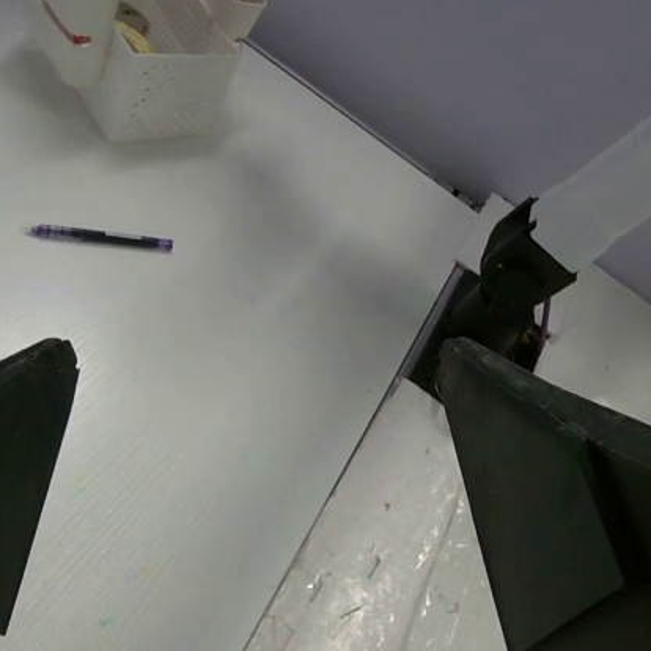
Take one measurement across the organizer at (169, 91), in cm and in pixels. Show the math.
Physical size ≈ 20.4 cm
Edge pixels: (32, 30), (244, 36)
Apparent size = √((244 - 32)² + (36 - 30)²) = 212 px
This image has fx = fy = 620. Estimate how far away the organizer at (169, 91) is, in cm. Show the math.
Depth = focal length · physical size / apparent size = 620 · 20.4 / 212 = 59.7 cm
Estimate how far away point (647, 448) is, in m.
0.08
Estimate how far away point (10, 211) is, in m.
0.49
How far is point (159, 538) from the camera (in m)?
0.38
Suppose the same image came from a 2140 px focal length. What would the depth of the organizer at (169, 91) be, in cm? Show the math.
Depth = focal length · physical size / apparent size = 2140 · 20.4 / 212 = 205.9 cm
